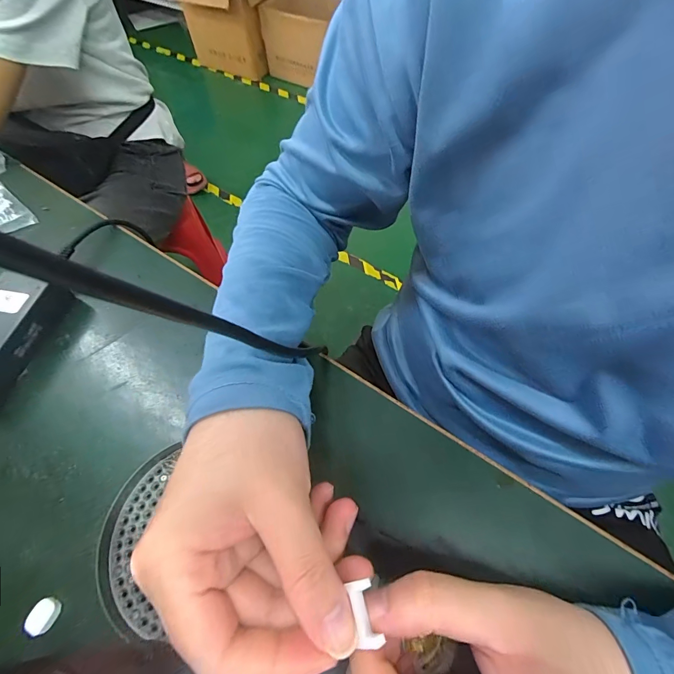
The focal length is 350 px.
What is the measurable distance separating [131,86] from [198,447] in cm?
80.6

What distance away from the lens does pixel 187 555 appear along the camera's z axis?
0.437 feet

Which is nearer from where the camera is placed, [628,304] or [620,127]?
[620,127]

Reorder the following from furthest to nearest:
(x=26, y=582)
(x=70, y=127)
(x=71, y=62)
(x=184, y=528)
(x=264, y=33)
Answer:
(x=264, y=33) > (x=70, y=127) > (x=71, y=62) > (x=26, y=582) > (x=184, y=528)

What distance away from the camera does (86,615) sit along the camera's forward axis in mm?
211

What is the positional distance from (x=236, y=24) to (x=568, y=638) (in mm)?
2710

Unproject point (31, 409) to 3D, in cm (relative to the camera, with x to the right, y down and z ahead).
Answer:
(-24.1, 5.7, 28.0)

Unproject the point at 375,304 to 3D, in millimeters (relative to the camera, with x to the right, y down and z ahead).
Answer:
(145, -121, 1337)

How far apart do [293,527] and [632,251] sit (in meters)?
0.193

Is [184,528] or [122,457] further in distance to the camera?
[122,457]

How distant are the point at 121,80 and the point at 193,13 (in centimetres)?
195.3

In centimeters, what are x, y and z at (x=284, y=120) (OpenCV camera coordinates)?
(-30.5, -126.2, 207.2)

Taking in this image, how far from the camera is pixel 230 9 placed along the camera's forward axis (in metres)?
1.924

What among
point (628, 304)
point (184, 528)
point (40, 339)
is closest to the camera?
point (184, 528)

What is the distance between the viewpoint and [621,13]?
0.131m

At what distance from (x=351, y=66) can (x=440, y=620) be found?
0.291 meters

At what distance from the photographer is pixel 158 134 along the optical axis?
73.9 centimetres

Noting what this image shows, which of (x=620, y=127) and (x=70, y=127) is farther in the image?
(x=70, y=127)

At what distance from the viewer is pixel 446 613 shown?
5.44 inches

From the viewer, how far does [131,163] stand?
0.716m

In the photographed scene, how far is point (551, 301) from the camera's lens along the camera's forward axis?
8.04 inches

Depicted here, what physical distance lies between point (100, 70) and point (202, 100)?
6.851 feet

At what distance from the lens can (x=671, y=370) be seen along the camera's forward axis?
195 mm
